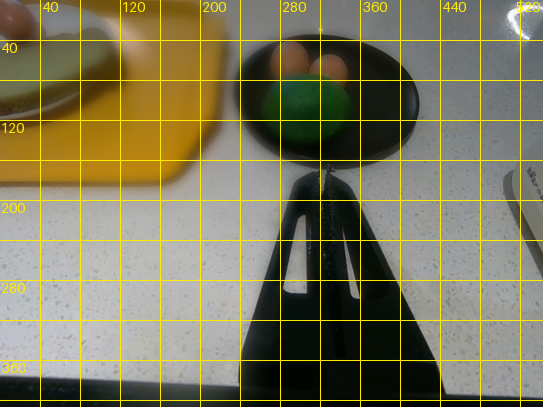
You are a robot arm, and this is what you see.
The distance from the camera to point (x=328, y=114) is 12.7 inches.
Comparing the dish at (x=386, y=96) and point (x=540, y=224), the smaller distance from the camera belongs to point (x=540, y=224).
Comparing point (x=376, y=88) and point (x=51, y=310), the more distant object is point (x=376, y=88).
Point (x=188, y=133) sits 13.4 inches from the camera.
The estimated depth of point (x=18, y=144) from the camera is 14.4 inches.
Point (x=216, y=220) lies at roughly 12.8 inches from the camera.
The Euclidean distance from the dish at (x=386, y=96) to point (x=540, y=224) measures 7.9 inches.
